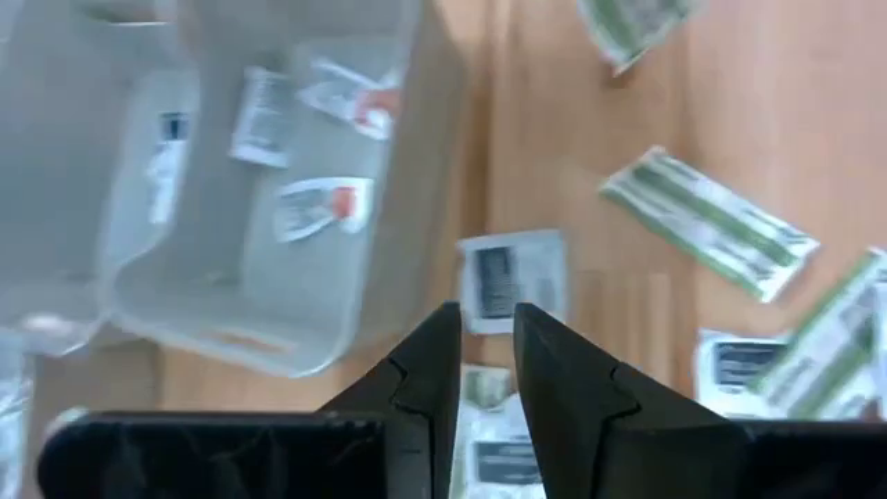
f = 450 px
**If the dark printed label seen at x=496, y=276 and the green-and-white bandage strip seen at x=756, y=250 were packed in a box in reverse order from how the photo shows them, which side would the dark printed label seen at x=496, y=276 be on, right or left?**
right

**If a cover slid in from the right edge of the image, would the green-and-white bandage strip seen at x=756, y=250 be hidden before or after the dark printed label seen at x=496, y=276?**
before

